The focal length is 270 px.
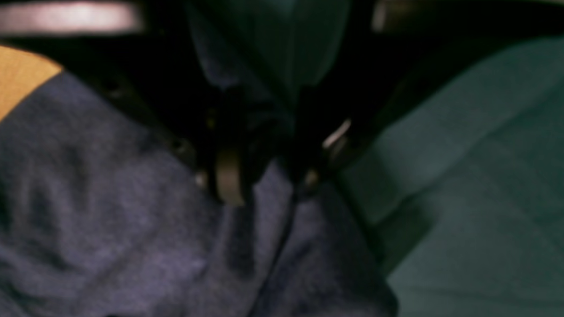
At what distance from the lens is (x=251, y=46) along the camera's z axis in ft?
0.45

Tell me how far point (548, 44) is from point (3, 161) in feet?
0.82

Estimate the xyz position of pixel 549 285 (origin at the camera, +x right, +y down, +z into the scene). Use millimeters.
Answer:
(107, 51, 118)

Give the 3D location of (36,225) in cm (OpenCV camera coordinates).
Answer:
(-12.3, 3.3, 13.6)

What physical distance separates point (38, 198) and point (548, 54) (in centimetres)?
23.2

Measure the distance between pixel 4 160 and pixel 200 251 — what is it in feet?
0.38

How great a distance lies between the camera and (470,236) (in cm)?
12.4

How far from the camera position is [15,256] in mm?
136

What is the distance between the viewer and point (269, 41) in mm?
135

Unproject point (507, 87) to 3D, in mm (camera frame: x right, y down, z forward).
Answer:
(87, -28, 116)

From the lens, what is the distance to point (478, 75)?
11.8 cm

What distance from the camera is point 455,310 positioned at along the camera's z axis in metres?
0.13

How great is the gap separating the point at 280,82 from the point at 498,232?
0.365 feet

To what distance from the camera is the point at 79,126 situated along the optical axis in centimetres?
13.9

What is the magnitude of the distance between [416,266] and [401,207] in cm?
2.6

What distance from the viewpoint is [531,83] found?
114mm

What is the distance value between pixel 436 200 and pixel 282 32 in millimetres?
103

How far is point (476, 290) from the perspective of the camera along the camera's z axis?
0.12 m
